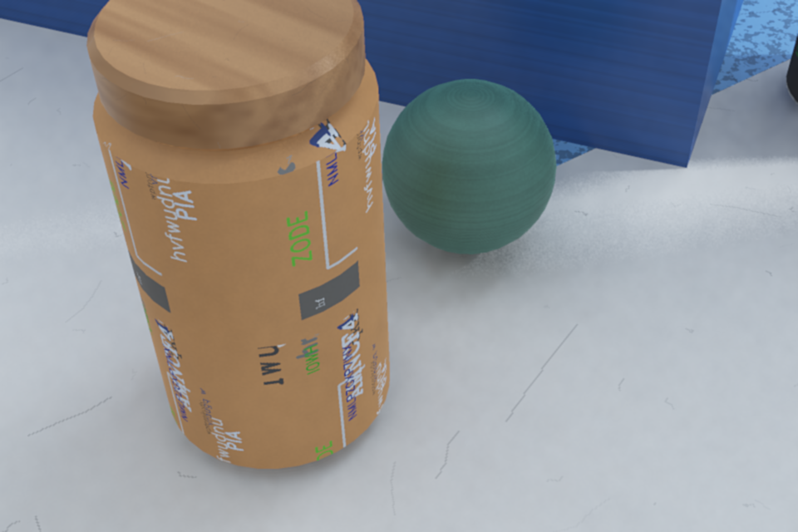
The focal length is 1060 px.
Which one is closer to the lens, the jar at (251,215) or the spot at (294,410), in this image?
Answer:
jar at (251,215)
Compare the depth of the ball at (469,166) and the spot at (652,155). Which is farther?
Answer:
spot at (652,155)
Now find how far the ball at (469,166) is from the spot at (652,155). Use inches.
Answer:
4.1
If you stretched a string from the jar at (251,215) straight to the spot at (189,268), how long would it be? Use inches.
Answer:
0.9
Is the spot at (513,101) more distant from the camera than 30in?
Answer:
No
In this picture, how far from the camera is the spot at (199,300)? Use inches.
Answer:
9.7
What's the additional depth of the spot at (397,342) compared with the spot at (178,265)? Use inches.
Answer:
3.5
